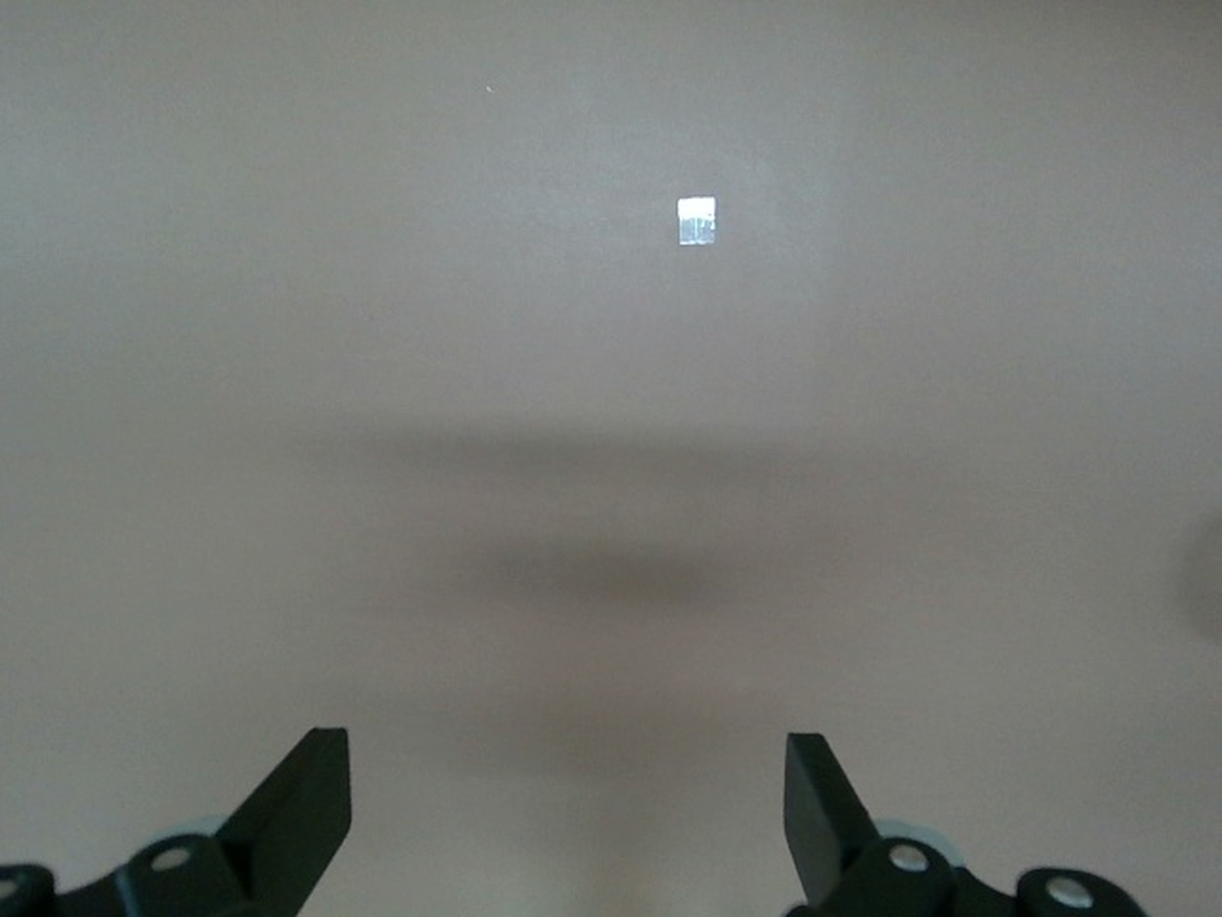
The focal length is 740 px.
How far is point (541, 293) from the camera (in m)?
0.52
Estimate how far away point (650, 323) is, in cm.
52.2
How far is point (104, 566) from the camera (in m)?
0.57
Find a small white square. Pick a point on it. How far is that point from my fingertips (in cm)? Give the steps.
Where the fingertips would meet: pixel (570, 746), depth ≈ 16.4 cm
Small white square: pixel (697, 222), depth ≈ 50.6 cm
Ahead = object depth - fingertip depth = 50.6 - 16.4 = 34.2 cm
Right of the fingertips ≈ 6.6 cm
Down from the fingertips ≈ -22.9 cm
Straight-line distance = sqrt(ahead^2 + right^2 + down^2) = sqrt(34.2^2 + 6.6^2 + (-22.9)^2) = 41.7 cm
